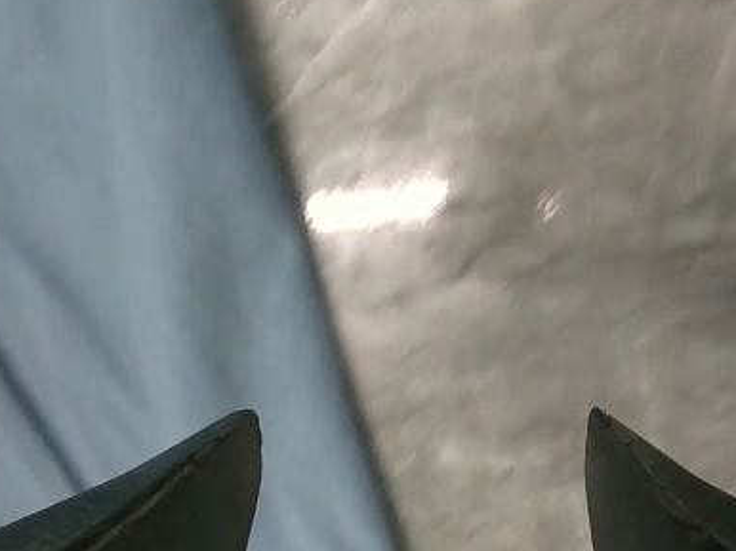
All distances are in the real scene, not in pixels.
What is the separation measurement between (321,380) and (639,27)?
123mm

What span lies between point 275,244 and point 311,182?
22mm

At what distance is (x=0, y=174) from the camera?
9.00 inches

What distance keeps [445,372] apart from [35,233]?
0.426 ft

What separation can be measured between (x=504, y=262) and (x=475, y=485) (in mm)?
70

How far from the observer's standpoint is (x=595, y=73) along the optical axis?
15.0cm

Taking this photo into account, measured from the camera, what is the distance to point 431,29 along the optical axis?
0.161m

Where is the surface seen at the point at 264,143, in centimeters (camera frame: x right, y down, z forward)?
(-2.5, -3.2, 18.8)

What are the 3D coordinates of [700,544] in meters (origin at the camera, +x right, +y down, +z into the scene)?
(0.036, 0.029, 0.076)

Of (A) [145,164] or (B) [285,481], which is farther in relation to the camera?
(B) [285,481]

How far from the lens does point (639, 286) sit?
6.45 inches

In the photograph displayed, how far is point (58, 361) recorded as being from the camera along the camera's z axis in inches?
10.03

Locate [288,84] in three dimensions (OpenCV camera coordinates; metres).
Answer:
(-0.018, -0.044, 0.180)

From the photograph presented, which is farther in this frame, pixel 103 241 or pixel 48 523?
pixel 103 241

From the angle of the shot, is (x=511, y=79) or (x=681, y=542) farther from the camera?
(x=511, y=79)

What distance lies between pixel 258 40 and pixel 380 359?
84 millimetres

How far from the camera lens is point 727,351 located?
0.161 meters

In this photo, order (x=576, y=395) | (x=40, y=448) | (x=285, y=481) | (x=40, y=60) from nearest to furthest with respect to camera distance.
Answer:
(x=576, y=395)
(x=40, y=60)
(x=285, y=481)
(x=40, y=448)

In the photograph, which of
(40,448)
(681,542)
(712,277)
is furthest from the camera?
(40,448)

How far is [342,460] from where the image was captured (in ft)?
0.729

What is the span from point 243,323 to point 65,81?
7.7 centimetres

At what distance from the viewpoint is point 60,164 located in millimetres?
218

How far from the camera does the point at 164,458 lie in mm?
117
